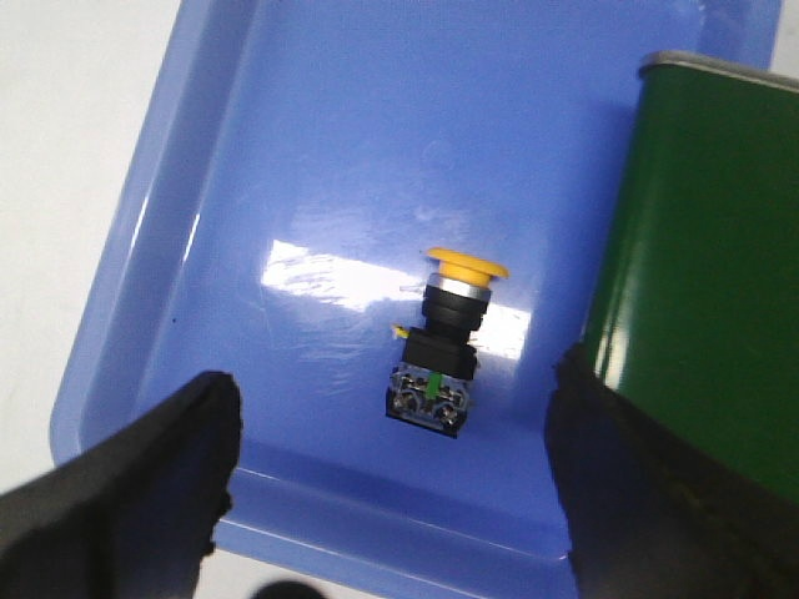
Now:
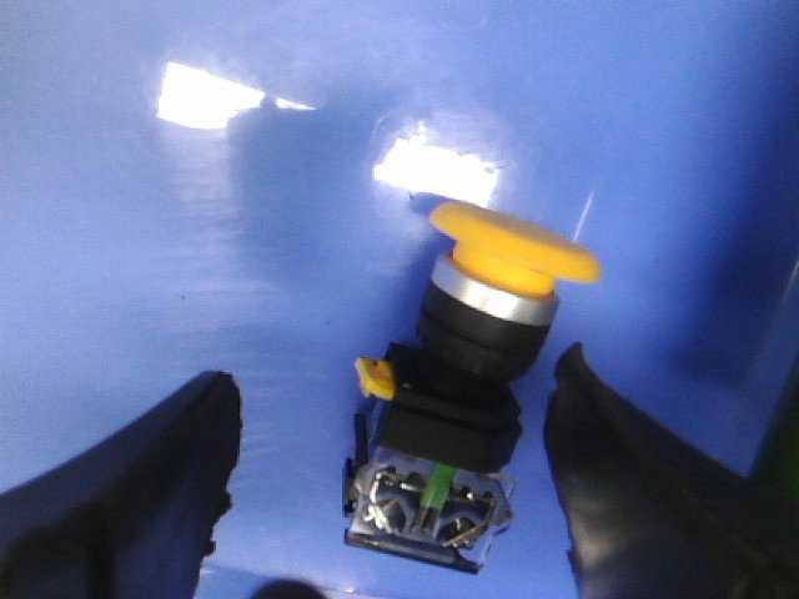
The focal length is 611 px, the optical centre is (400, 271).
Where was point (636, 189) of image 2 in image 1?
[540, 243]
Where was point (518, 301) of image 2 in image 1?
[469, 287]
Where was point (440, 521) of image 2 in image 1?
[434, 406]
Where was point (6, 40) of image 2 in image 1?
[233, 188]
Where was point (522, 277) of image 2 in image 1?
[467, 274]
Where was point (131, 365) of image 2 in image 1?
[278, 342]
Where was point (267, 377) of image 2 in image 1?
[347, 349]
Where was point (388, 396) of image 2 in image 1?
[406, 336]
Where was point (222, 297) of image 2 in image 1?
[325, 306]
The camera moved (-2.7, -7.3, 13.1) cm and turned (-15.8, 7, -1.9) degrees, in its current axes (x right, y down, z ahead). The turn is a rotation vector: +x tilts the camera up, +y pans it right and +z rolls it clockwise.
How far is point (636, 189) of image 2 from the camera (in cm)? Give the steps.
Same point in image 1: (540, 243)
Lens distortion: small
Without the rotation = (540, 243) rotated by (15.8, -7, 1.9) degrees = (472, 73)
Disparity in x = 472 − 636 = -164 px
Pixels from centre = 472 − 400 = 72 px
Depth = (focal length × move right − pixels from centre × move ahead) / disparity = (611 × (-2.7) − 72 × 13.1) / (-164) = (-1649.7 − 943.2) / (-164) = -2592.9 / (-164) = 15.8 cm
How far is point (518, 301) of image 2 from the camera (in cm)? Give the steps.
Same point in image 1: (469, 287)
Lens distortion: small
Without the rotation = (469, 287) rotated by (15.8, -7, 1.9) degrees = (397, 117)
Disparity in y = 117 − 301 = -184 px
Pixels from centre = 117 − 271 = -154 px
Depth = (focal length × move down − pixels from centre × move ahead) / disparity = (611 × (-7.3) − (-154) × 13.1) / (-184) = (-4460.3 − (-2017.4)) / (-184) = -2442.9 / (-184) = 13.3 cm
